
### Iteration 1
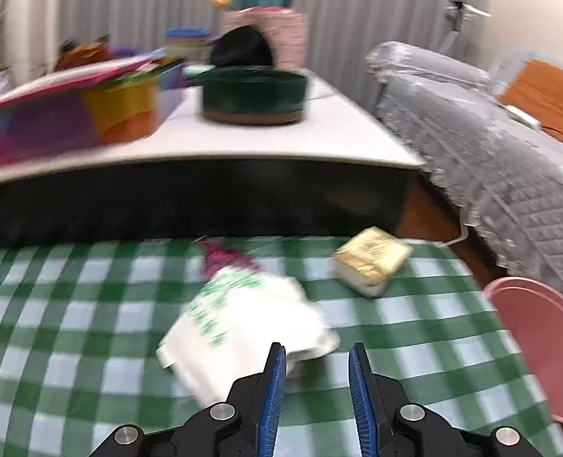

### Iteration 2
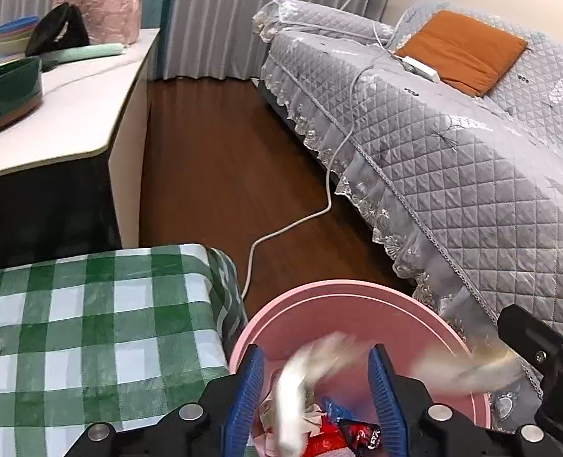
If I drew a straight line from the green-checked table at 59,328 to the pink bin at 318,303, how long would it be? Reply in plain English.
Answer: The distance separating the green-checked table at 59,328 and the pink bin at 318,303 is roughly 0.246 m.
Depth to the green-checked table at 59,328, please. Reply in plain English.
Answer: In camera coordinates, the green-checked table at 59,328 has a depth of 0.189 m.
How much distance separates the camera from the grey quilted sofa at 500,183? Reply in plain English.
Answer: The picture puts the grey quilted sofa at 500,183 at a depth of 0.417 m.
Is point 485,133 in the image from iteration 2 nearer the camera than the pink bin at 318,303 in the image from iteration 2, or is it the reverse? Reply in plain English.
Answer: The nearer to the camera, of point 485,133 in the image from iteration 2 and the pink bin at 318,303 in the image from iteration 2, is the pink bin at 318,303 in the image from iteration 2.
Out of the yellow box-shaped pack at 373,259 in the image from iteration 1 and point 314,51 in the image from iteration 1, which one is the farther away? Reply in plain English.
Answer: Measured from the camera, the farther of the yellow box-shaped pack at 373,259 in the image from iteration 1 and point 314,51 in the image from iteration 1 is point 314,51 in the image from iteration 1.
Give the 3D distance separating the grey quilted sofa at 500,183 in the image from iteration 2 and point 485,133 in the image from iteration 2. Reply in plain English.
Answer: The actual distance between the grey quilted sofa at 500,183 in the image from iteration 2 and point 485,133 in the image from iteration 2 is close to 0.119 m.
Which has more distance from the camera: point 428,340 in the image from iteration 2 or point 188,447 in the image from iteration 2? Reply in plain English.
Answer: Seen from the camera, of point 188,447 in the image from iteration 2 and point 428,340 in the image from iteration 2 the further one is point 428,340 in the image from iteration 2.
